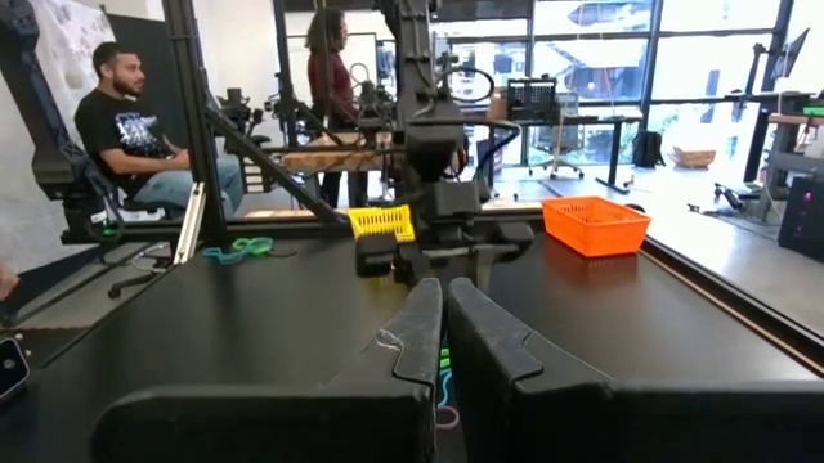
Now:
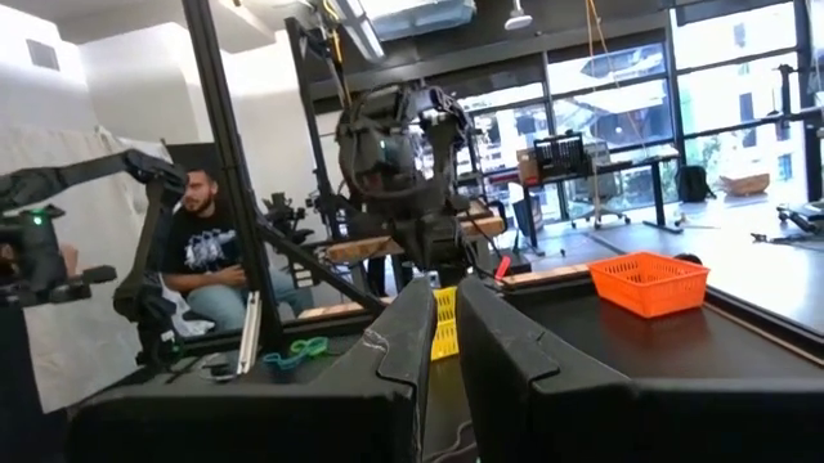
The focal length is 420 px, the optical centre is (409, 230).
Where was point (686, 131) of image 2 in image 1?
[654, 97]
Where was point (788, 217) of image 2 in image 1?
[722, 193]
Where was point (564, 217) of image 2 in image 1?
[523, 163]
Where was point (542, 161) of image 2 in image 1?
[513, 102]
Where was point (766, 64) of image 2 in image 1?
[743, 42]
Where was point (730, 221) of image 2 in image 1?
[672, 190]
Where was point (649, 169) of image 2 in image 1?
[611, 128]
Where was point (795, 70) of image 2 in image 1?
[766, 51]
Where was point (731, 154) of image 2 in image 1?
[689, 127]
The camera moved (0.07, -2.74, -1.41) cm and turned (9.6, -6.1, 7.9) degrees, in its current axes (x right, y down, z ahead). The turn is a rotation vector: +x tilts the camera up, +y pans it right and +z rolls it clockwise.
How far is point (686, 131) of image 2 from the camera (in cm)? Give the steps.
Same point in image 1: (654, 97)
Lens distortion: small
Without the rotation = (654, 97) rotated by (-9.6, 6.1, -7.9) degrees = (688, 129)
Parallax in x = 688 - 686 = 2 px, too small to triangulate
Depth by eye: about 356.9 cm
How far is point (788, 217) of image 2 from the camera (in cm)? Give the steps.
Same point in image 1: (722, 193)
Lens distortion: small
Without the rotation = (722, 193) rotated by (-9.6, 6.1, -7.9) degrees = (790, 214)
Parallax in y = 214 - 217 = -3 px, too small to triangulate
Depth by eye: about 307.9 cm
